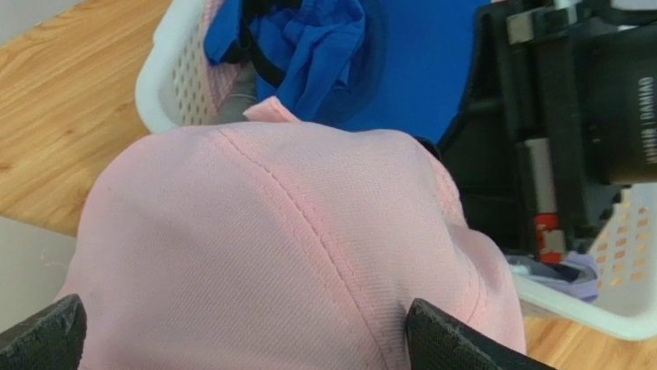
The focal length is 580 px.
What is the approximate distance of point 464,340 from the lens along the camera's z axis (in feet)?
0.377

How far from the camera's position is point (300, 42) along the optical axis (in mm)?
377

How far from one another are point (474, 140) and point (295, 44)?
172mm

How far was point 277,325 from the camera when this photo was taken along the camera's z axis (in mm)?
138

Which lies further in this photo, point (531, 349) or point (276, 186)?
point (531, 349)

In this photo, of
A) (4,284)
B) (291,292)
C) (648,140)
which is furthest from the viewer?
(4,284)

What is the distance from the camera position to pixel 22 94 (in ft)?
1.356

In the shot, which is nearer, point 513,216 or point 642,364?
point 513,216

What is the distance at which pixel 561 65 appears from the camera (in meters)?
0.211

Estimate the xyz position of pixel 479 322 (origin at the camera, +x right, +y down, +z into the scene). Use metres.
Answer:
(0.039, 0.036, 0.155)

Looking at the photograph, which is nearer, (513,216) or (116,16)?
(513,216)

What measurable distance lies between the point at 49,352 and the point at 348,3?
0.312 meters

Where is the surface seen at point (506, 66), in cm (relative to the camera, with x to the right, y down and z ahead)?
(6.3, -4.2, 22.3)

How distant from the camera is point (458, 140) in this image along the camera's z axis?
25.5 centimetres

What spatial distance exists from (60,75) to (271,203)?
0.358m

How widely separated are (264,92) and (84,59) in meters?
0.170

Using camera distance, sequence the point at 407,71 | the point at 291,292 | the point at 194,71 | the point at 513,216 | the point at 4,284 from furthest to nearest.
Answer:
the point at 407,71 > the point at 194,71 > the point at 4,284 > the point at 513,216 > the point at 291,292

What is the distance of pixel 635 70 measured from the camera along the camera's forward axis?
210 mm

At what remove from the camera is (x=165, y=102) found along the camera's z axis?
0.336 metres

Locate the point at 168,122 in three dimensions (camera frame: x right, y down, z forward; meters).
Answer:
(-0.091, -0.035, 0.320)

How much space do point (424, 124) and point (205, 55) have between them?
0.526 feet

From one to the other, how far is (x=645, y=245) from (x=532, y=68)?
0.235 meters

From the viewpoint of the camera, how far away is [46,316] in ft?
0.385
